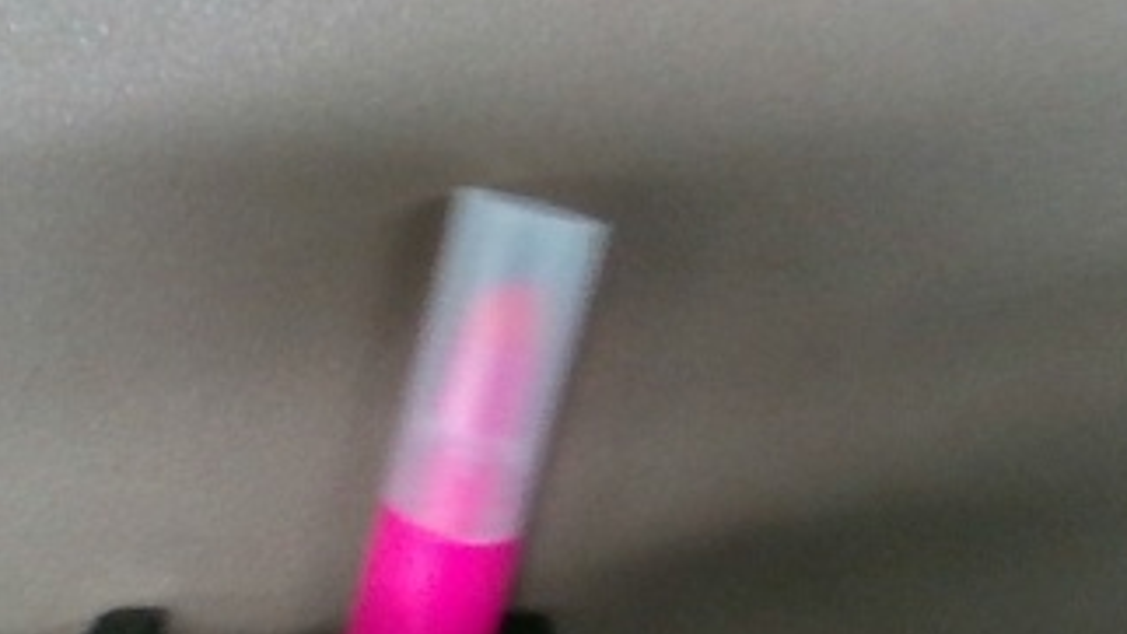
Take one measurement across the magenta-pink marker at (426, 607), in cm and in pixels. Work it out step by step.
True span ≈ 1.4 cm
Opposite edges: (358, 590), (493, 625)
Span in pixels = sqrt((493 - 358)^2 + (625 - 590)^2) = 139 px
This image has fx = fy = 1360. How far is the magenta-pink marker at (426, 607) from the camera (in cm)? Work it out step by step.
Depth = focal length * true span / span in pixels = 1360 * 1.4 / 139 = 13.7 cm
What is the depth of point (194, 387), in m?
0.15
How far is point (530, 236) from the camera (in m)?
0.13
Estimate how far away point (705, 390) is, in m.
0.15
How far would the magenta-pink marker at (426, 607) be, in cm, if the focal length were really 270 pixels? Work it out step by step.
Depth = focal length * true span / span in pixels = 270 * 1.4 / 139 = 2.7 cm
